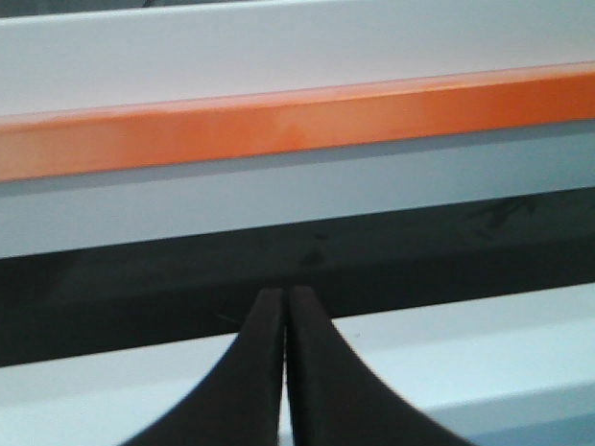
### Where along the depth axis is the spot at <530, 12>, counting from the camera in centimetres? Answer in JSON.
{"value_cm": 21.4}

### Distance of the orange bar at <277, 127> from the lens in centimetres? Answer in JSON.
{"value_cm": 19.4}

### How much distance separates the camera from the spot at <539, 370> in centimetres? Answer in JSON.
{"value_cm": 22.3}

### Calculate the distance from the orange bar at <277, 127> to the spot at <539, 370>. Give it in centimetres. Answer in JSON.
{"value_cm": 16.2}

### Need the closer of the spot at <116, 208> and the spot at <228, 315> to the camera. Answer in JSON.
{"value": "spot at <116, 208>"}

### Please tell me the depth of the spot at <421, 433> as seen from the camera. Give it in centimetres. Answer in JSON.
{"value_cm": 6.3}

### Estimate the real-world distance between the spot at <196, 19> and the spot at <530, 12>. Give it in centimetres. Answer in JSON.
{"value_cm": 14.9}

